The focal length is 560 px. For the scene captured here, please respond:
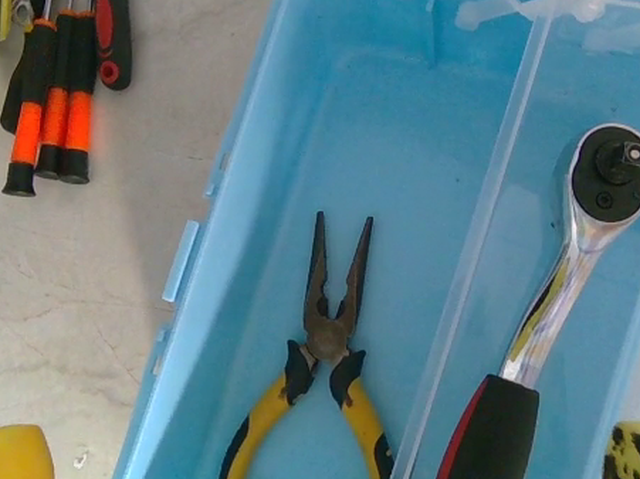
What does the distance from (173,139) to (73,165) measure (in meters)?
0.054

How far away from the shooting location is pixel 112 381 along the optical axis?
0.934 ft

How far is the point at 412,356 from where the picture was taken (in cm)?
25.2

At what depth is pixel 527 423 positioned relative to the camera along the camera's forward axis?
0.164 m

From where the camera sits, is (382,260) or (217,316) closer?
(217,316)

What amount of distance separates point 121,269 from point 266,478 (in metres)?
0.128

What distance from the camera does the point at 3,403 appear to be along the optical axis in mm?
296

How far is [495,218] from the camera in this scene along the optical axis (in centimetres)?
25.3

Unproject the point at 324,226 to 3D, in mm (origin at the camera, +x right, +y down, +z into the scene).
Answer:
(2, -6, 267)

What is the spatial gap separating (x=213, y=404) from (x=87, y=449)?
0.080m

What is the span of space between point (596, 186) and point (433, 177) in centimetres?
10.2

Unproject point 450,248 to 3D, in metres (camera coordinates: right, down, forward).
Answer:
(0.060, 0.004, 0.255)

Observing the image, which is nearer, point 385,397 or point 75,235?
point 385,397

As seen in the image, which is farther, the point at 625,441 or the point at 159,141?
the point at 159,141

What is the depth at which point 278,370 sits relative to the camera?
263mm

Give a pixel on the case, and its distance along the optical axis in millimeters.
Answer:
[395, 129], 267 millimeters

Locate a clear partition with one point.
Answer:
(466, 271)

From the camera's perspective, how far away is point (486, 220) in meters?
0.161

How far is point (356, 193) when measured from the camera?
0.266 meters
